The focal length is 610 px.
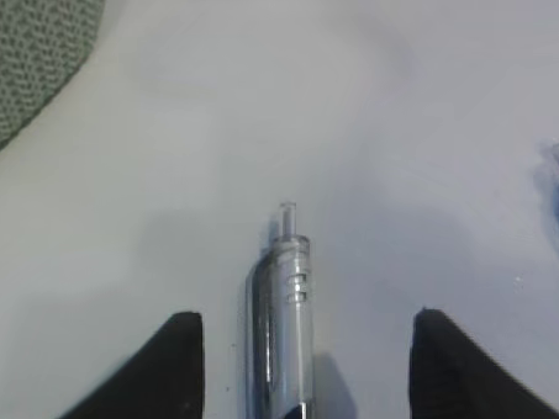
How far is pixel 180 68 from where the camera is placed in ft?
0.664

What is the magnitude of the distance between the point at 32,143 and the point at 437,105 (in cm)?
12.7

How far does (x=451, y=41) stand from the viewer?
0.675ft

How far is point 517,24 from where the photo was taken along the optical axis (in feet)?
0.686

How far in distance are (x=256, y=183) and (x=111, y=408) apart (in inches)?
4.09

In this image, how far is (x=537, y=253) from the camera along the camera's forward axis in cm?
16.8

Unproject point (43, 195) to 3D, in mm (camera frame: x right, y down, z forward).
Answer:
(-69, -4, 180)

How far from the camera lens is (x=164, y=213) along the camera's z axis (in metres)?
0.177

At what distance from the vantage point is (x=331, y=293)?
16.4 cm

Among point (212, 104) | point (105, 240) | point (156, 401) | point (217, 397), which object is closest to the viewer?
point (156, 401)

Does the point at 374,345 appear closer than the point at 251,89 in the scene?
Yes

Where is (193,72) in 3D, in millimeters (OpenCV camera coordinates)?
(-29, -46, 201)

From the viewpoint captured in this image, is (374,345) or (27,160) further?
(27,160)

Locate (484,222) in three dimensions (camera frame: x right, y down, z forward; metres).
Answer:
(0.059, 0.004, 0.173)

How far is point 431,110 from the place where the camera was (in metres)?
0.192

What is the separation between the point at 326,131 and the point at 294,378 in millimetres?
79

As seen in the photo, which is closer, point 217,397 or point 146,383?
point 146,383

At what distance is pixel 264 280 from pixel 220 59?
0.273 ft

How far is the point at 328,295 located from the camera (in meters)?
0.164

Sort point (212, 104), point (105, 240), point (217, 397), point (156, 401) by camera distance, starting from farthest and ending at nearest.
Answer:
point (212, 104)
point (105, 240)
point (217, 397)
point (156, 401)

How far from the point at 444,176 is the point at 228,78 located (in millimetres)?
77

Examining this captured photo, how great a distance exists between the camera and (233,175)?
0.598 feet

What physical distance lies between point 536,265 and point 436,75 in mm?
71
